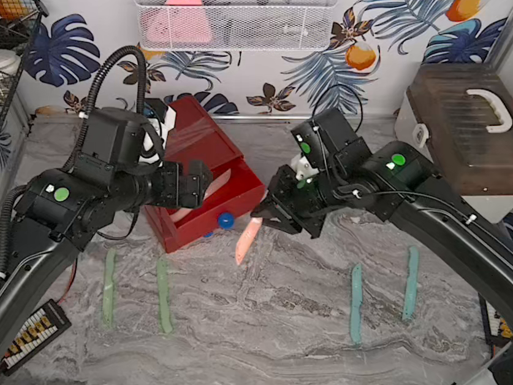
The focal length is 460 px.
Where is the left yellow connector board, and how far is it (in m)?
(60, 322), 0.876 m
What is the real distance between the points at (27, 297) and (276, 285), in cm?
59.5
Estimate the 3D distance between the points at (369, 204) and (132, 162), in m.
0.28
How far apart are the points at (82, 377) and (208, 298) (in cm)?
27.2
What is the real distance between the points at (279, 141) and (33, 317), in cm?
70.3
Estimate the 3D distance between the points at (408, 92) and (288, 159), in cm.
33.1
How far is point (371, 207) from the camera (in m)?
0.51
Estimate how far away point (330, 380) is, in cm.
83.1
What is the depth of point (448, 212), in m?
0.48
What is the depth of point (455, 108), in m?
1.05
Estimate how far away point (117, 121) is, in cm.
51.6
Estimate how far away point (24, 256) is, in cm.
44.0
